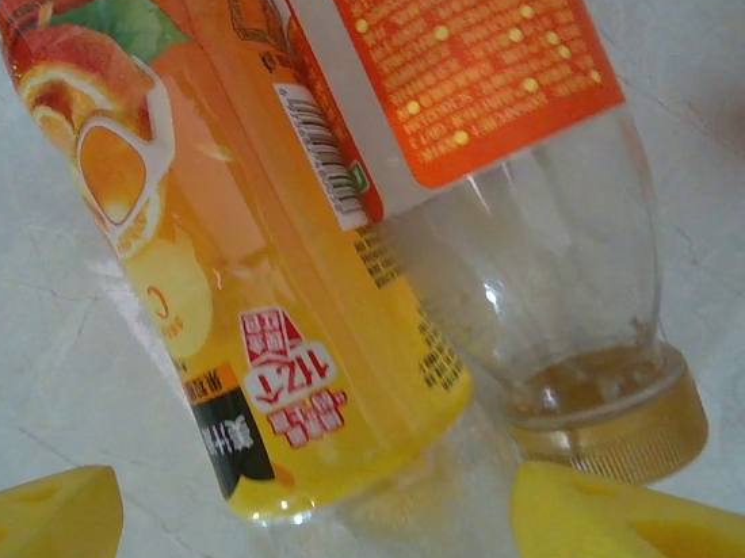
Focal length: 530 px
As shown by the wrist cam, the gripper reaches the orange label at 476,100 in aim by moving up.
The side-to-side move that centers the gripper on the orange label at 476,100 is 2.9 centimetres right.
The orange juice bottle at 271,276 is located 4.0 centimetres from the end effector's fingertips.
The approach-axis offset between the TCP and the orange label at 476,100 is 3.1 centimetres.
